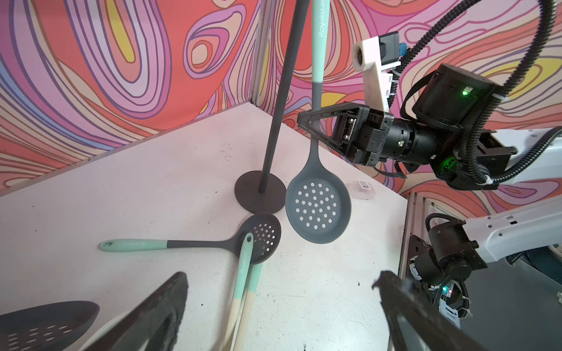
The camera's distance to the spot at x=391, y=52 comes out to 23.8 cm.
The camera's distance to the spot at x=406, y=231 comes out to 55.6 cm.
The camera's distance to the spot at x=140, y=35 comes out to 45.4 cm.
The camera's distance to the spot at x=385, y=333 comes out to 36.6 cm.
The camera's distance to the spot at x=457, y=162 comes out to 26.3 cm.
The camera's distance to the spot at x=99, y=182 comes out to 42.4 cm.
